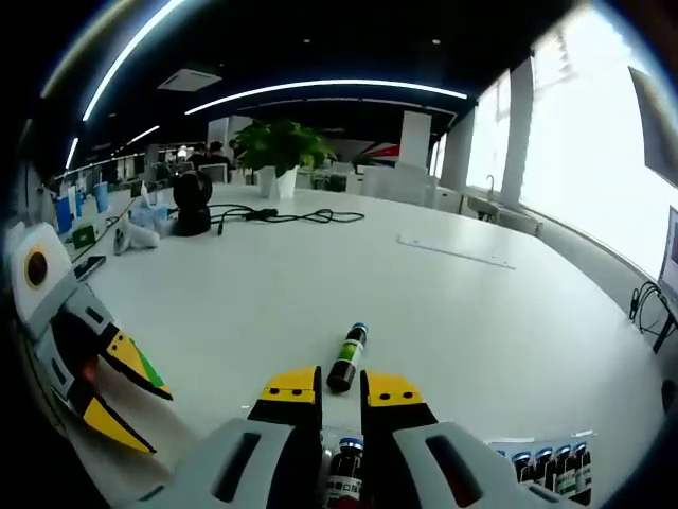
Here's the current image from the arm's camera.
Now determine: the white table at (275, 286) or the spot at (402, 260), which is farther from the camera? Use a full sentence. Comparing how far the white table at (275, 286) and the spot at (402, 260) are from the camera, the farther is the spot at (402, 260).
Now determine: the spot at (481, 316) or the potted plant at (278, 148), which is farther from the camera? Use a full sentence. Comparing how far the spot at (481, 316) and the potted plant at (278, 148) are from the camera, the farther is the potted plant at (278, 148).
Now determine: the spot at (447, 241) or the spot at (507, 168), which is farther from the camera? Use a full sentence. Comparing how far the spot at (447, 241) and the spot at (507, 168) are from the camera, the farther is the spot at (507, 168).
